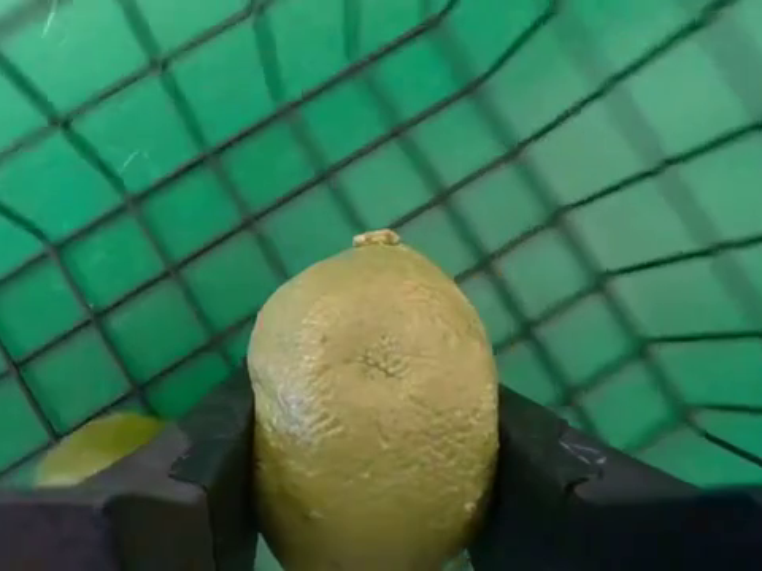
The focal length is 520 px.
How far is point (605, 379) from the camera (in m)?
0.16
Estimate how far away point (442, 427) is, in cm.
7.7
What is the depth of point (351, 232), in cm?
16.1
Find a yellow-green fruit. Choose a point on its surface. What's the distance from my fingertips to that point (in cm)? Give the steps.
Where the fingertips would meet: at (353, 381), depth ~ 11.0 cm
Yellow-green fruit: at (370, 351), depth ~ 7.9 cm
Forward = object depth - fingertip depth = 7.9 - 11.0 = -3.1 cm
Right of the fingertips ~ 0.0 cm
Down from the fingertips ~ -1.0 cm
Distance = sqrt(forward**2 + right**2 + down**2) = sqrt((-3.1)**2 + 0.0**2 + (-1.0)**2) = 3.3 cm
